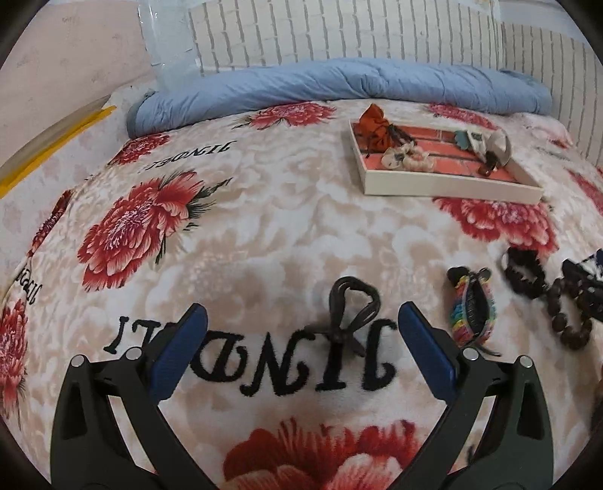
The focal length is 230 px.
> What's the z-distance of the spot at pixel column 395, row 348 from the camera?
15.1 centimetres
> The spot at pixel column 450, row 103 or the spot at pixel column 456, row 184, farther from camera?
The spot at pixel column 450, row 103
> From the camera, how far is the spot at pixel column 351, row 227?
24.3 centimetres
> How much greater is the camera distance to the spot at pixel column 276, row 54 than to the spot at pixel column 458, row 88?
28.1 centimetres
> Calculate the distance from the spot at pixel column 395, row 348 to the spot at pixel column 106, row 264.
36.4 centimetres
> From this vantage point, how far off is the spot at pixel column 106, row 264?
24.5 centimetres
